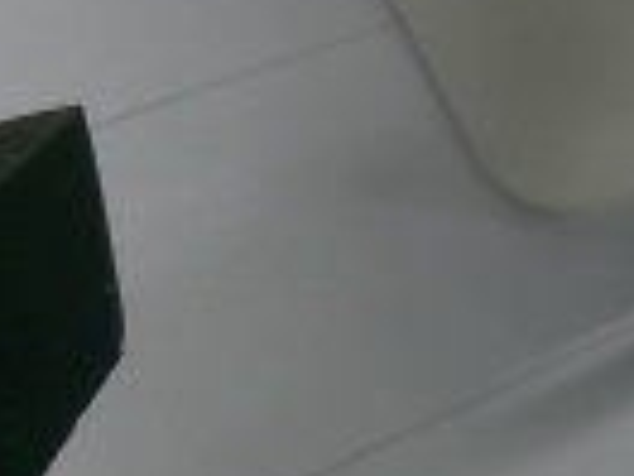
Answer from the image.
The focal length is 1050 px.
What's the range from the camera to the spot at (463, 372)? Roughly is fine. about 20 cm
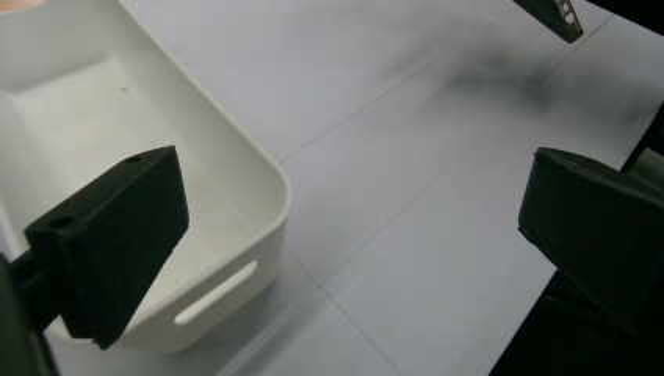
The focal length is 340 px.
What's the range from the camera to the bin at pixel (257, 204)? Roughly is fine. about 20 cm
